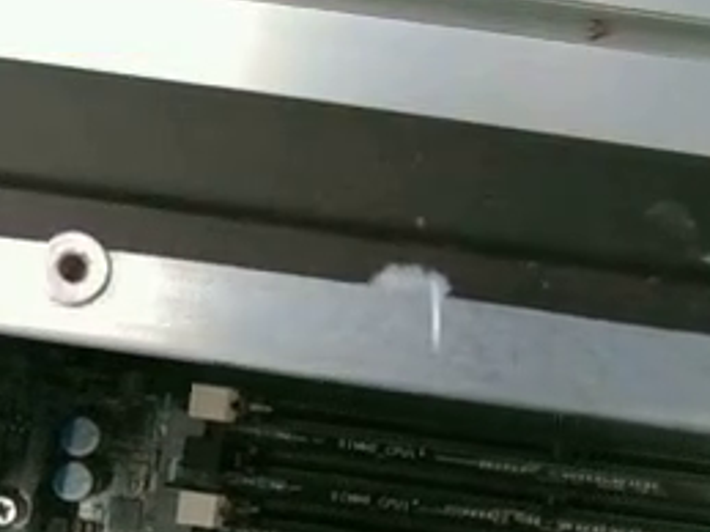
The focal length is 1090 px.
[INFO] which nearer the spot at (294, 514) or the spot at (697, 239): the spot at (697, 239)
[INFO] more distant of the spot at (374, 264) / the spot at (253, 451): the spot at (253, 451)
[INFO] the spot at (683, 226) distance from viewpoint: 7 cm
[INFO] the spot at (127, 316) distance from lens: 7 cm
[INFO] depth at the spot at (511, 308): 7 cm
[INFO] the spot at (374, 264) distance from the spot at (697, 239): 2 cm
